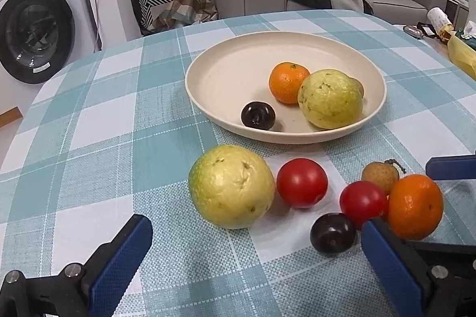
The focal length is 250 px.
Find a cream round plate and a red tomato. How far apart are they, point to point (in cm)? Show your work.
Cream round plate: at (230, 74), depth ≈ 26.7 cm
Red tomato: at (302, 182), depth ≈ 14.2 cm
Gap in the image plane ≈ 11.3 cm
Depth gap = 26.7 − 14.2 = 12.5 cm
Distance = √(gap in the image plane² + depth gap²) = √(11.3² + 12.5²) = 16.9 cm
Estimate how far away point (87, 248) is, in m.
0.134
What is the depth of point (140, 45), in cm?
36.8
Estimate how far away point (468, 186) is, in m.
0.158
